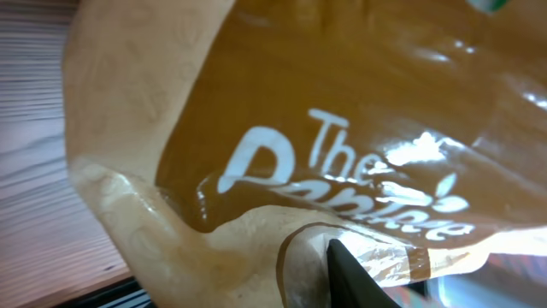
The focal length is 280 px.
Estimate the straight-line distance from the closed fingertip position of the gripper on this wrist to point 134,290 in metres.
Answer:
0.286

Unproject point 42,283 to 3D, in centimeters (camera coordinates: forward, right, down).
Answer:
(24.5, -20.7, 11.4)

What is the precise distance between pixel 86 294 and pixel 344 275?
321 mm

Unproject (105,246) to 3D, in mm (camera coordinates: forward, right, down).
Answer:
(257, -158, 86)

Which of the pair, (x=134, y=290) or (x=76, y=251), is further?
(x=134, y=290)

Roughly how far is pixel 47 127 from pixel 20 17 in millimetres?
64

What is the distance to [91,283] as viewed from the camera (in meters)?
0.277

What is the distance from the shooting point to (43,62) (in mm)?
151

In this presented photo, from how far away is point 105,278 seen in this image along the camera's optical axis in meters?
0.283

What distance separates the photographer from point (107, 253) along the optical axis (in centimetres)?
26.3

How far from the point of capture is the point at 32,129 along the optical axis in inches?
6.61

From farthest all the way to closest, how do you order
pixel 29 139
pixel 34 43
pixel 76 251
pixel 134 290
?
pixel 134 290 → pixel 76 251 → pixel 29 139 → pixel 34 43

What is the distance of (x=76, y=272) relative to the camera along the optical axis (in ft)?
0.845

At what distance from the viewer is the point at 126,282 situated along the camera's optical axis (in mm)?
303

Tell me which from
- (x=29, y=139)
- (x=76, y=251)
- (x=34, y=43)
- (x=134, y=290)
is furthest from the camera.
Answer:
(x=134, y=290)

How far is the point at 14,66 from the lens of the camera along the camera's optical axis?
14.6cm

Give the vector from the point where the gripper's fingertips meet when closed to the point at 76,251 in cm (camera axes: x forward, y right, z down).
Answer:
(14.7, -17.4, 5.2)

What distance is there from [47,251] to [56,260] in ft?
0.049

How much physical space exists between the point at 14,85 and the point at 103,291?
23.5cm

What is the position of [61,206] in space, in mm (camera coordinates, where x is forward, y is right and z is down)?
(208, -162, 39)

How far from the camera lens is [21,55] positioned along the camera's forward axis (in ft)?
0.474

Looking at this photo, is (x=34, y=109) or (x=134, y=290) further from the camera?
(x=134, y=290)

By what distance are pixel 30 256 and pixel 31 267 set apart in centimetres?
1.4

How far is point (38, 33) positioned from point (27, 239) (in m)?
0.160

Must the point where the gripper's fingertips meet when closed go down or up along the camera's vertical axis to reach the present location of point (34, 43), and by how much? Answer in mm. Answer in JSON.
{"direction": "up", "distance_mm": 92}
